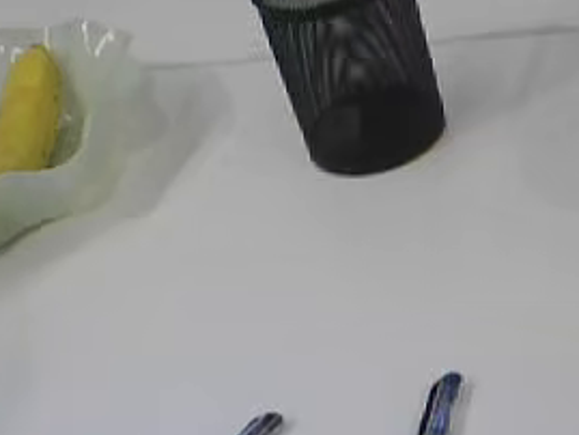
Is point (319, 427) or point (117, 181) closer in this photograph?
point (319, 427)

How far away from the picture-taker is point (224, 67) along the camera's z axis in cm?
72.4

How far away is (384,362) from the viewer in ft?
1.497

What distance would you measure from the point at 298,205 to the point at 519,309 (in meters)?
0.157

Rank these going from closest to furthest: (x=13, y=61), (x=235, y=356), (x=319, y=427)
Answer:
(x=319, y=427)
(x=235, y=356)
(x=13, y=61)

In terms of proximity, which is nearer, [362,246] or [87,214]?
[362,246]

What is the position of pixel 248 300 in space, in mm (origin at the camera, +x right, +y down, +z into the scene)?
(-20, 41, 520)

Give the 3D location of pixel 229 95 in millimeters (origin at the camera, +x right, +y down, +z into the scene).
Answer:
(-39, -78, 693)

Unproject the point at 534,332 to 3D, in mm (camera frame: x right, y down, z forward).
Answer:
(104, 49, 442)

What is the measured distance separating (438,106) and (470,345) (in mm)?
167

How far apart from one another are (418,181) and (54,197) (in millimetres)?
208

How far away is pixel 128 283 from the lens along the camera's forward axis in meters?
0.563

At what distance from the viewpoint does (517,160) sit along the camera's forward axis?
541 mm

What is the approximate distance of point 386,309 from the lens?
19.05 inches

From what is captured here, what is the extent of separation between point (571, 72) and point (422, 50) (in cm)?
9.6

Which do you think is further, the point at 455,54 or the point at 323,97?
the point at 455,54

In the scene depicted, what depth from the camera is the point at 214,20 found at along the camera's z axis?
79.1cm

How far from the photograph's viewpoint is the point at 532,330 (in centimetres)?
44.4

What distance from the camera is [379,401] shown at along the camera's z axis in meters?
0.439

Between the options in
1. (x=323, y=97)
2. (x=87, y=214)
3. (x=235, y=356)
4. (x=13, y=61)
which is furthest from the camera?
(x=13, y=61)

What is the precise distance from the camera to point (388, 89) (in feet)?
1.776

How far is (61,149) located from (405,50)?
26.4 centimetres

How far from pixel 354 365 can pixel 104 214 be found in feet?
0.733
